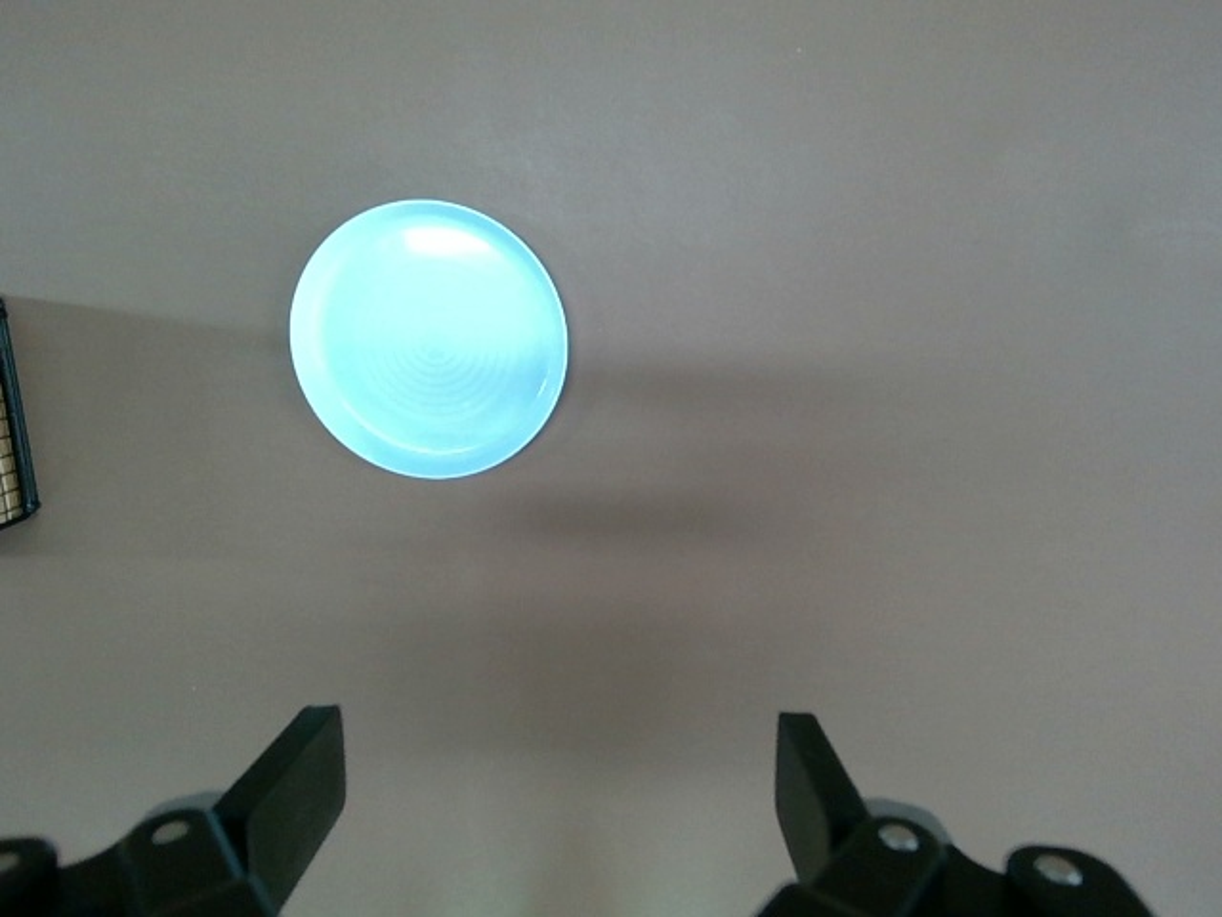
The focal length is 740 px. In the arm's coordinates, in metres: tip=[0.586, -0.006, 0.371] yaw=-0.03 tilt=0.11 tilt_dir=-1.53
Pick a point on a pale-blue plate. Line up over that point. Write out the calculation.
Pale-blue plate: at (426, 323)
Going straight down, the gripper lands at: (590, 427)
Gap right in the image: about -0.111 m
Gap up in the image: about 0.075 m
Image right, in the arm's axes = (cos(yaw), sin(yaw)) = (cos(-0.03), sin(-0.03)) = (1.000, -0.030)
Image up, in the arm's axes = (-sin(yaw), cos(yaw)) = (0.030, 1.000)
Move = gap right * image right + gap up * image up = -0.111 * (1.000, -0.030) + 0.075 * (0.030, 1.000) = (-0.109, 0.078) m
New position = tip + move = (0.586, -0.006) + (-0.109, 0.078) = (0.477, 0.072) m
Length of the move = sqrt((-0.109)^2 + 0.078^2) = 0.134 m
Lined up before the move (within 0.02 m)? 0.134 >= 0.02, so no
